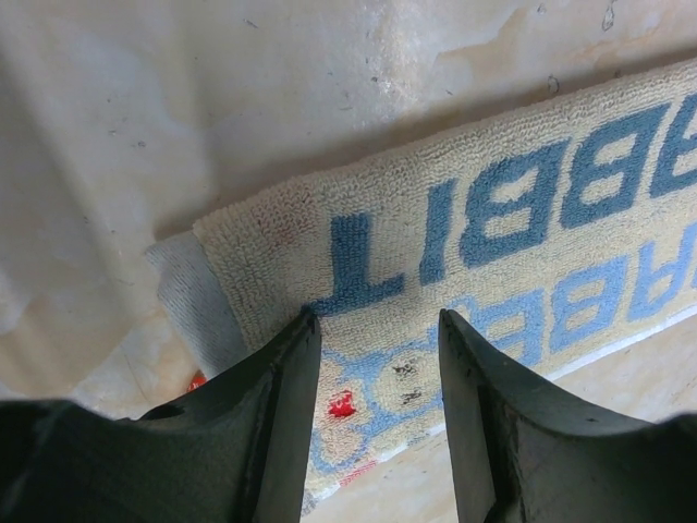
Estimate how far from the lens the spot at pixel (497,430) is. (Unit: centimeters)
7.4

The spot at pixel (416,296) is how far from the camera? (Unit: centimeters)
15.8

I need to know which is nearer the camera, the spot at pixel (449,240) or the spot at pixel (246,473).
spot at pixel (246,473)

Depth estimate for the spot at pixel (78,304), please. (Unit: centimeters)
12.9

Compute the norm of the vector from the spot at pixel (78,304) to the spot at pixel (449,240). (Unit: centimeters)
10.8

